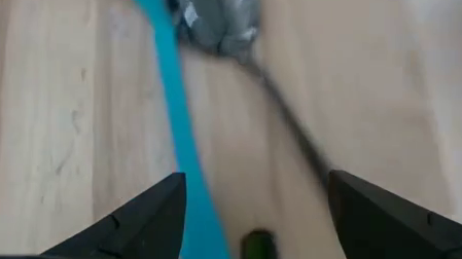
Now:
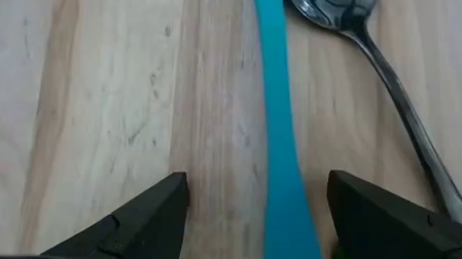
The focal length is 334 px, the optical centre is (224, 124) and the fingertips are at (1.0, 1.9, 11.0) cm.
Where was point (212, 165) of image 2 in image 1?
[130, 184]
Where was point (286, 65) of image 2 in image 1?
[186, 90]
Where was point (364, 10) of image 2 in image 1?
[247, 38]
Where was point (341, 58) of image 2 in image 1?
[233, 79]
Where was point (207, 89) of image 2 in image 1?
[121, 119]
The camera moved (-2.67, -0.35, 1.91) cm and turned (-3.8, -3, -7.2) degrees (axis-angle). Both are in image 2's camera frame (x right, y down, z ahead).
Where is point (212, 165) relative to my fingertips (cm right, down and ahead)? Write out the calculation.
Same point in image 1: (130, 184)
Lens distortion: small
Without the rotation = (130, 184) rotated by (3.8, 3, 7.2) degrees = (144, 150)
Disparity in x = 144 − 212 = -68 px
Pixels from centre = 144 − 224 = -80 px
Depth = (focal length × move right − pixels from centre × move ahead) ÷ disparity = (334 × (-2.67) − (-80) × 1.91) ÷ (-68) = (-891.78 − (-152.8)) ÷ (-68) = -738.98 ÷ (-68) = 10.9 cm
Right of the camera = (x − centre x) × depth ÷ focal length = (212 − 224) × 10.9 ÷ 334 = -0.4 cm
Down from the camera = (y − centre y) × depth ÷ focal length = (165 − 124) × 10.9 ÷ 334 = 1.3 cm
Offset = (right, down, depth) − fingertips = (-0.4, 1.3, 10.9) − (1.0, 1.9, 11.0) = (-1.4, -0.6, -0.1) cm
Would the fingertips close on that exact spot? yes
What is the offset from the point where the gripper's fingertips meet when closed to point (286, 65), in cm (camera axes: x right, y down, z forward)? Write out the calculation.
Same point in image 1: (186, 90)
Lens distortion: small
Without the rotation = (186, 90) rotated by (3.8, 3, 7.2) degrees = (209, 64)
Disparity in x = 209 − 286 = -77 px
Pixels from centre = 209 − 224 = -15 px
Depth = (focal length × move right − pixels from centre × move ahead) ÷ disparity = (334 × (-2.67) − (-15) × 1.91) ÷ (-77) = (-891.78 − (-28.65)) ÷ (-77) = -863.13 ÷ (-77) = 11.2 cm
Right of the camera = (x − centre x) × depth ÷ focal length = (286 − 224) × 11.2 ÷ 334 = 2.1 cm
Down from the camera = (y − centre y) × depth ÷ focal length = (65 − 124) × 11.2 ÷ 334 = -2.0 cm
Offset = (right, down, depth) − fingertips = (2.1, -2.0, 11.2) − (1.0, 1.9, 11.0) = (1.1, -3.9, 0.2) cm
Would the fingertips close on that exact spot? no
